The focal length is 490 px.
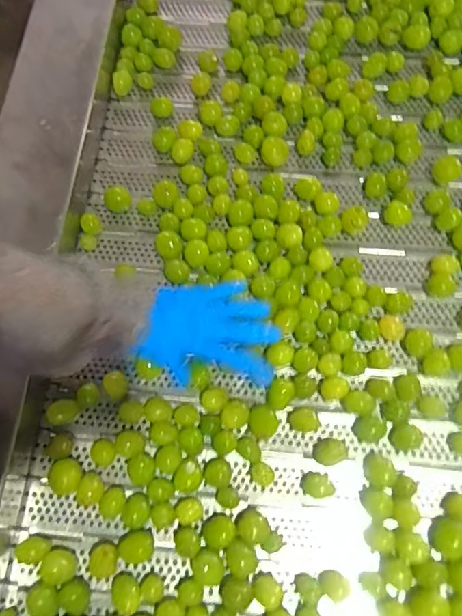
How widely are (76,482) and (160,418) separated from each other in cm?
10.8

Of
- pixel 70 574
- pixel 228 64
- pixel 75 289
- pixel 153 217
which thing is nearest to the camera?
pixel 75 289

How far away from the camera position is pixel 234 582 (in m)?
0.484

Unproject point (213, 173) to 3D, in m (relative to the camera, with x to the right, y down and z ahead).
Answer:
(-0.023, -0.178, 0.646)

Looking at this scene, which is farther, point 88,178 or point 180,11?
point 180,11

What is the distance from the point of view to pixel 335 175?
653 mm

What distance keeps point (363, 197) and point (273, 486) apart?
38.3 cm

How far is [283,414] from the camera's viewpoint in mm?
548

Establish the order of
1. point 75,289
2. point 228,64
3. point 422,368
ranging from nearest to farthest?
point 75,289 → point 422,368 → point 228,64

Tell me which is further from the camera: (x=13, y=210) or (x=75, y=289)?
(x=13, y=210)

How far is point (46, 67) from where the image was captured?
2.198 feet

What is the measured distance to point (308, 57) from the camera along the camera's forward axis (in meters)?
0.707

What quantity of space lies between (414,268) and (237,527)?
0.369 m

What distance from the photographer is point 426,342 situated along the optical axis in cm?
55.2

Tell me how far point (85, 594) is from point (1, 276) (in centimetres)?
32.9

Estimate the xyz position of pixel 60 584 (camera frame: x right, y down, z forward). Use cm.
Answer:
(-17.3, 28.0, 49.2)

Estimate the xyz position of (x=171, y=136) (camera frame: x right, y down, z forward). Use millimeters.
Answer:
(-79, -229, 650)

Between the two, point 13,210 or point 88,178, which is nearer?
point 13,210

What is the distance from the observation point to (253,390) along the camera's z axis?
0.560 m

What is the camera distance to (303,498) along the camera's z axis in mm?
528

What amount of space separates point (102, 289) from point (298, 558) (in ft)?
1.128

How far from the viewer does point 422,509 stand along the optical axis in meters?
0.521

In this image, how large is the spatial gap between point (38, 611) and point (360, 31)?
842 millimetres
